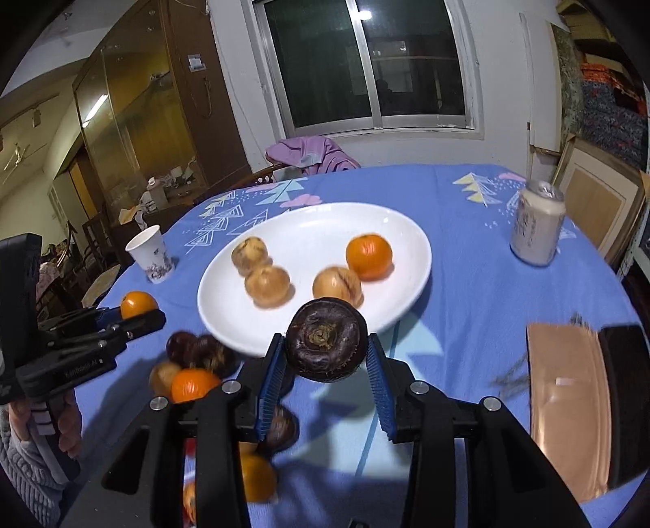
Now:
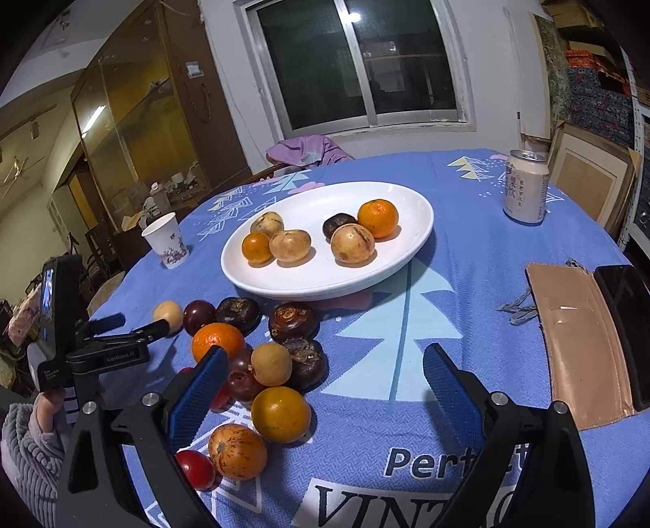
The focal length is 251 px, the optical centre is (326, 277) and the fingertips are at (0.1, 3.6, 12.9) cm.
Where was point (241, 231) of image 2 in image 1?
[225, 253]
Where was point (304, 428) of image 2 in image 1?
[268, 495]
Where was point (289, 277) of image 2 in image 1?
[263, 323]
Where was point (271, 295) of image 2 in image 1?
[241, 348]
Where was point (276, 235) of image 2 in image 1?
[252, 272]
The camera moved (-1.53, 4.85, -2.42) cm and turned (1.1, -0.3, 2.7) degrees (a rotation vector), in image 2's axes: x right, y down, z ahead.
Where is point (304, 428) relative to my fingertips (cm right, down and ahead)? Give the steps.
In image 1: (268, 495)
Lens distortion: too large to triangulate
Depth ≈ 13.0 cm
Right of the camera ≈ -1.3 cm
Down from the camera ≈ 9.0 cm
From the fingertips = (right, down, depth) - fingertips = (-1.3, 9.0, 13.0) - (0.1, 3.6, 12.9) = (-1.4, 5.4, 0.1) cm
Would the fingertips close on that exact spot? no
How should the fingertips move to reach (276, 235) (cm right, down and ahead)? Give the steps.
In image 1: (252, 272)
Lens distortion: small
With the camera's turn undone = (252, 272) rotated by (-1.1, 0.3, -2.7) degrees = (253, 280)
Disparity in y = 280 - 235 = 45 px
Pixels from centre = 280 - 277 = 3 px
Depth = (focal length * move down - pixels from centre * move ahead) / disparity = (251 * 4.85 - 3 * (-2.42)) / 45 = (1217.35 - (-7.26)) / 45 = 1224.61 / 45 = 27.2 cm
Right of the camera ≈ -5.6 cm
Down from the camera ≈ -4.6 cm
From the fingertips = (right, down, depth) - fingertips = (-5.6, -4.6, 27.2) - (0.1, 3.6, 12.9) = (-5.7, -8.2, 14.3) cm
Would the fingertips close on that exact spot? no
